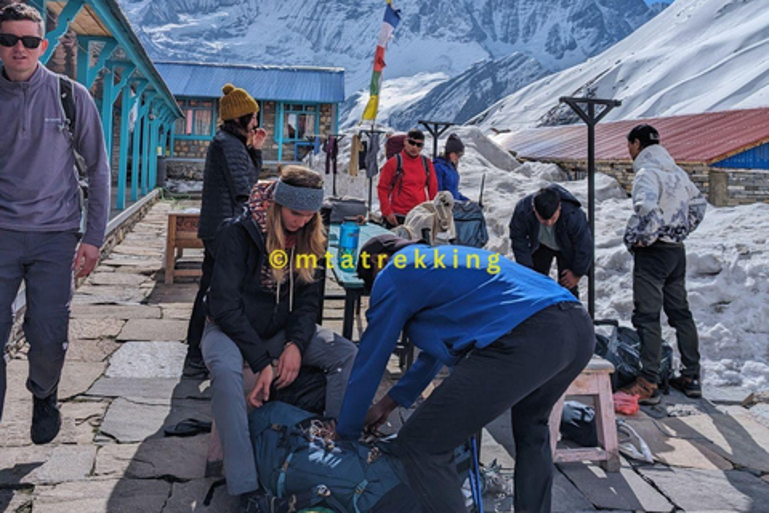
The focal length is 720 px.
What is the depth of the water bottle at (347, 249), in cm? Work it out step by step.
Edge pixels: (350, 220), (346, 272)
Actual span ≈ 35.5 cm
Span in the image = √((350 - 346)² + (272 - 220)²) = 52 px
Distance from the camera = focal length × actual span / span in the image = 720 × 35.5 / 52 = 491.5 cm
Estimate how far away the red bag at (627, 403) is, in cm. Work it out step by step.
Edge pixels: (613, 403), (639, 403)
Actual span ≈ 16.3 cm
Span in the image = 639 - 613 = 26 px
Distance from the camera = focal length × actual span / span in the image = 720 × 16.3 / 26 = 451.4 cm
